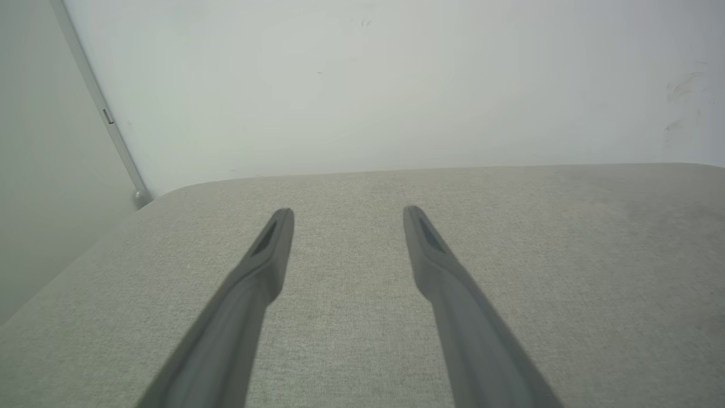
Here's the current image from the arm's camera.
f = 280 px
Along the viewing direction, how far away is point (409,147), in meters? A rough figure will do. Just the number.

0.71

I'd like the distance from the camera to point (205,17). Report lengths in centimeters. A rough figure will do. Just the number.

58

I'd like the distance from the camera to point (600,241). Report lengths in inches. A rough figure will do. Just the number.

12

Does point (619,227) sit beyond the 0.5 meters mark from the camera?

No

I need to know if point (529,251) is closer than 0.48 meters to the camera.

Yes

